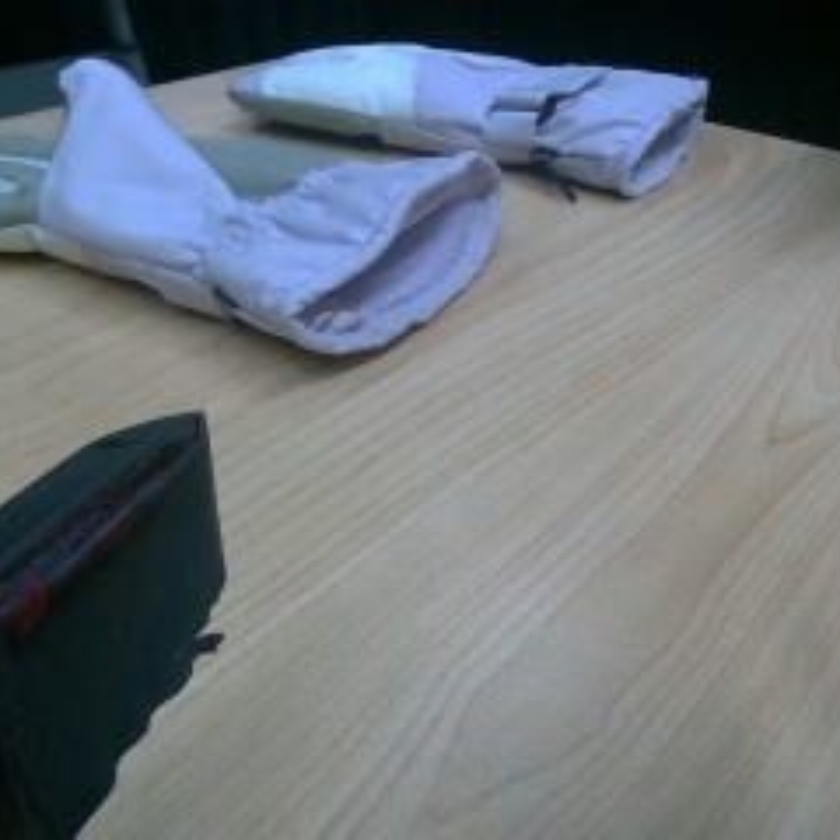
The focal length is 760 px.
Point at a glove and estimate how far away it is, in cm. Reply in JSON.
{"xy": [600, 124], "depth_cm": 33.3}
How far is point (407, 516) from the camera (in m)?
0.183
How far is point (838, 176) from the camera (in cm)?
36.2
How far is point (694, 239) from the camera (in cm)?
30.8
